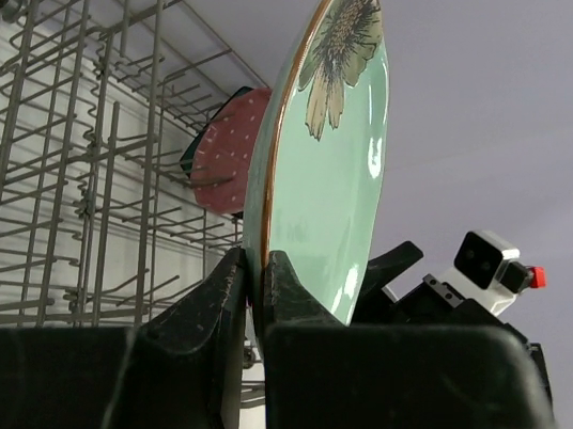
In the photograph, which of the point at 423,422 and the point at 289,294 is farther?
the point at 289,294

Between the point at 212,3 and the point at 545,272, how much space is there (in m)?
0.77

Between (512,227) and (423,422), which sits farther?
(512,227)

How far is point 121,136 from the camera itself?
57.7cm

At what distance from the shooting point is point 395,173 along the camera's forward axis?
1007mm

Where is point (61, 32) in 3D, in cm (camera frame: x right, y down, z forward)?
(-26.9, -21.8, 48.7)

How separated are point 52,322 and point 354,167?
0.38 m

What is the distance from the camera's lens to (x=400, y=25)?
1.850 feet

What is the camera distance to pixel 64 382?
31 millimetres

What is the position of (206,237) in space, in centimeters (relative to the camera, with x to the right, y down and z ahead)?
(-13.5, 3.9, 70.9)

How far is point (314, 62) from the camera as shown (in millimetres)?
157

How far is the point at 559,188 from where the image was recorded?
84.8 centimetres

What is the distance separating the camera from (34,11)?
1.331 ft

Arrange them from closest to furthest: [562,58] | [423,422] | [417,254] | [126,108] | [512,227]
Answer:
1. [423,422]
2. [417,254]
3. [126,108]
4. [562,58]
5. [512,227]

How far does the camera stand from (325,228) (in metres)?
0.20

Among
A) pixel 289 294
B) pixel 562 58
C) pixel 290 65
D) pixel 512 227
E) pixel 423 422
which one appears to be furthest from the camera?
pixel 512 227

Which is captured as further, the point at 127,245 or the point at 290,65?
the point at 127,245

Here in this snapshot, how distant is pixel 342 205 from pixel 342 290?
0.149ft

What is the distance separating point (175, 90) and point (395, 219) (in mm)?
577

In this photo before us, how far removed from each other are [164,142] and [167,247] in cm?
16.5

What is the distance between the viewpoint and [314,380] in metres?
0.03

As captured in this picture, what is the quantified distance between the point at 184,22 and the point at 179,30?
0.01 m

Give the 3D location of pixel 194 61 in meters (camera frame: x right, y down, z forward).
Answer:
(-0.133, -0.221, 0.598)
